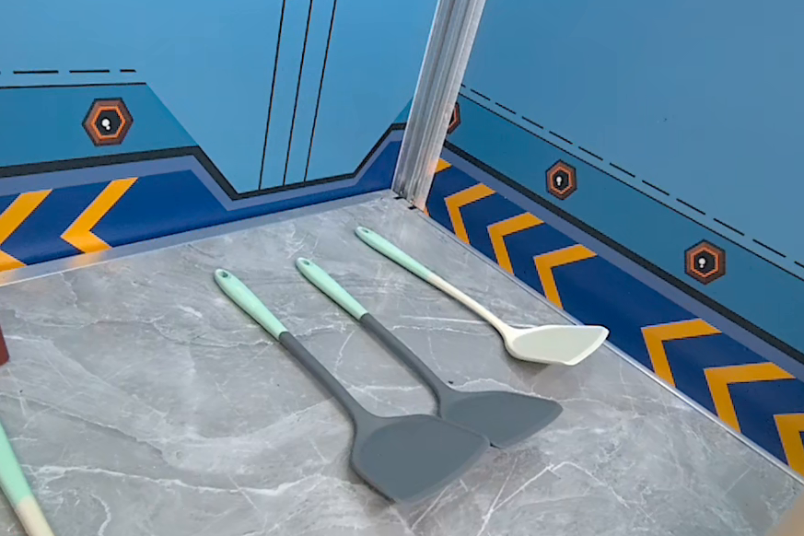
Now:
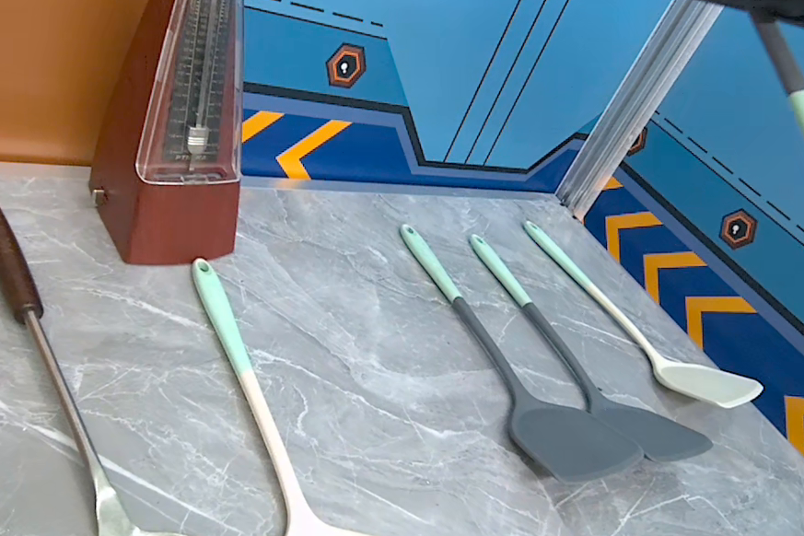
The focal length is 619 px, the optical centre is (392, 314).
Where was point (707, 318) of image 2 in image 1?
[558, 272]
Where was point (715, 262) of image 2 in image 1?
[550, 217]
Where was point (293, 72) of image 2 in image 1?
[47, 143]
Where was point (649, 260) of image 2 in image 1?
[493, 230]
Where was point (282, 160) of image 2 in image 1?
[69, 237]
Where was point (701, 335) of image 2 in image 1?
[556, 290]
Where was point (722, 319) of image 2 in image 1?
[571, 269]
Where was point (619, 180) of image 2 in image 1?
[446, 159]
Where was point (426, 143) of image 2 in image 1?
[232, 175]
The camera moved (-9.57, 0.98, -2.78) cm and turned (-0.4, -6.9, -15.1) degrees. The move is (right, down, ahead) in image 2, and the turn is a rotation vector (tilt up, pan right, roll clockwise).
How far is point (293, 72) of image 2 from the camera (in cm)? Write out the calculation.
Match in image 1: (47, 143)
Lens distortion: small, but non-square pixels can throw off triangulation
Depth by eye ≈ 60.2 cm
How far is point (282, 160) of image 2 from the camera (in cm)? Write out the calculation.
Match in image 1: (69, 237)
Lens distortion: small, but non-square pixels can throw off triangulation
Depth by eye ≈ 66.9 cm
